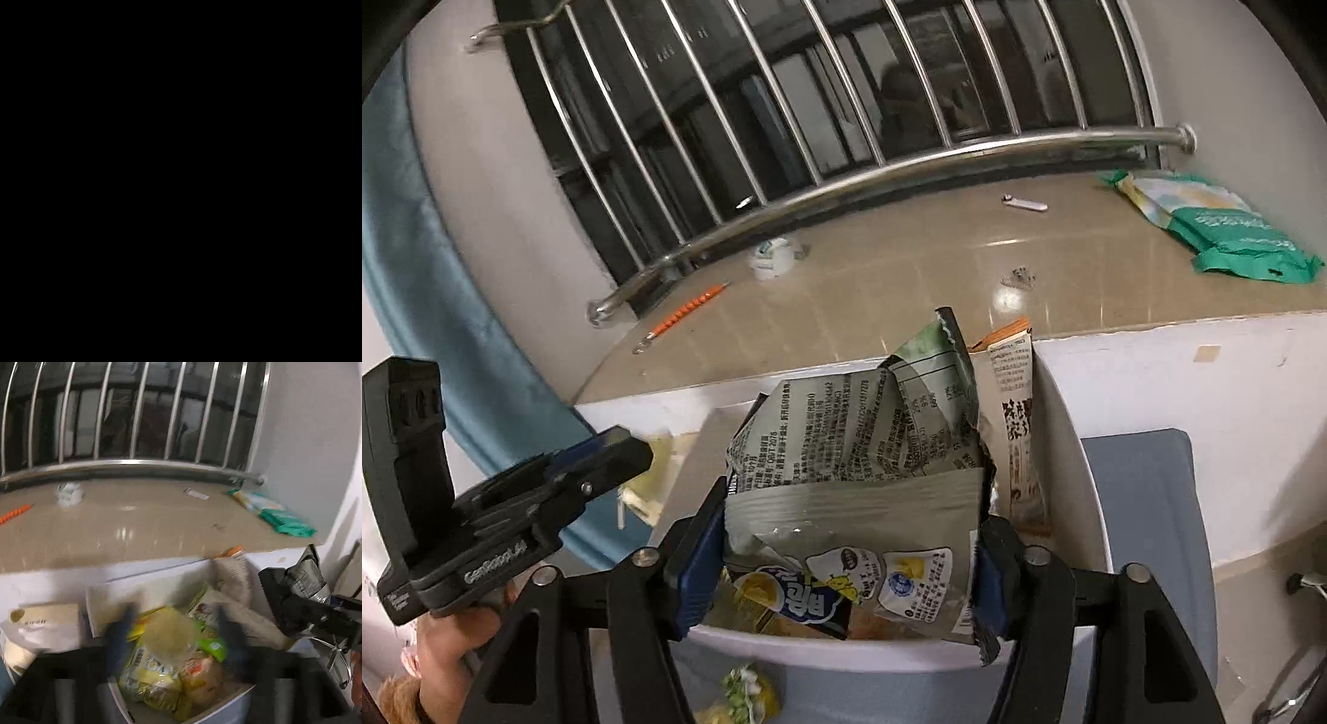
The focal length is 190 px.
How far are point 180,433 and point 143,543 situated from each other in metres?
0.508

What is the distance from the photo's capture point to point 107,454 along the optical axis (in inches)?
22.39

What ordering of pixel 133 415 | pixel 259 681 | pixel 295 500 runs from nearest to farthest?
pixel 259 681 < pixel 133 415 < pixel 295 500

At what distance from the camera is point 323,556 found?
583 millimetres

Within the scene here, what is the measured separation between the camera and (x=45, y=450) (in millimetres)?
457

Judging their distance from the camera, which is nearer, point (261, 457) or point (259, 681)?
point (259, 681)

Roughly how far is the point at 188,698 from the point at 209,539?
298mm

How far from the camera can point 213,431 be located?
0.645 m

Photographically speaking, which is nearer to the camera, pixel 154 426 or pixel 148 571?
pixel 148 571

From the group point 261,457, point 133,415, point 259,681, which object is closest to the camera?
point 259,681

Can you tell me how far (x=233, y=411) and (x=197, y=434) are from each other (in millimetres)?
199

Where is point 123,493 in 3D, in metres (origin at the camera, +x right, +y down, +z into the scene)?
(-0.179, -0.158, 0.552)

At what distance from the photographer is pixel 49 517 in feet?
1.190

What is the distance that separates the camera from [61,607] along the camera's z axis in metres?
0.226

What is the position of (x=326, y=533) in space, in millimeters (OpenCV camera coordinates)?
(537, -49, 527)

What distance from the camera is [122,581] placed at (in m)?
0.245

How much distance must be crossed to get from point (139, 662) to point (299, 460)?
2.758 ft

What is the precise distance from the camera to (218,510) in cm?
55.1

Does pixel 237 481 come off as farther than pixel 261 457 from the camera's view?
Yes

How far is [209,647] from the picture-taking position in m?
0.223

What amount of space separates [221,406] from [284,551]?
0.617 meters

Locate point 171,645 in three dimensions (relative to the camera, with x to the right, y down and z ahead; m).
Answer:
(-0.013, 0.141, 0.227)

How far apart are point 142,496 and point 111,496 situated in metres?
0.095
